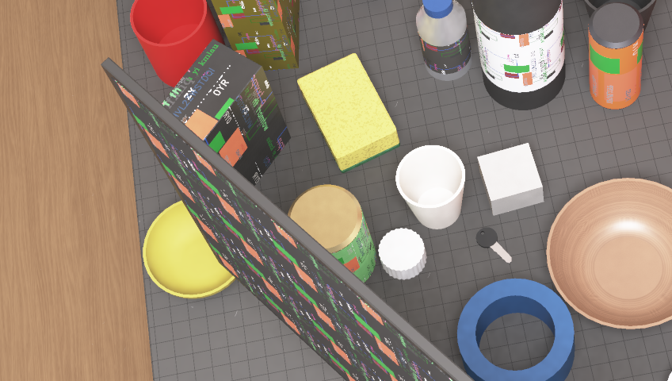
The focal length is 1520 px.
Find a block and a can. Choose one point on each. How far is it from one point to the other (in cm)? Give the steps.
Block: pixel (510, 178), depth ~ 153.1 cm
Can: pixel (615, 55), depth ~ 148.0 cm
Difference across the image ~ 15.4 cm
Depth difference = 153.1 - 148.0 = 5.1 cm
Total distance = sqrt(difference across the image**2 + depth difference**2) = sqrt(15.4**2 + 5.1**2) = 16.2 cm
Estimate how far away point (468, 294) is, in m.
1.525
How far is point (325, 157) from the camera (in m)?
1.616
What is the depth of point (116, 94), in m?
2.748
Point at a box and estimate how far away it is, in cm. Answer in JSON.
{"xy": [231, 109], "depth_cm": 148.5}
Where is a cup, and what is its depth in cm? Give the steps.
Position in the image: (432, 185)
Edges: (424, 224), (434, 145)
Span in pixels = sqrt((434 - 424)**2 + (224 - 145)**2) = 80 px
True span ~ 8.1 cm
Distance from the camera = focal length * true span / span in pixels = 1520 * 8.1 / 80 = 153.9 cm
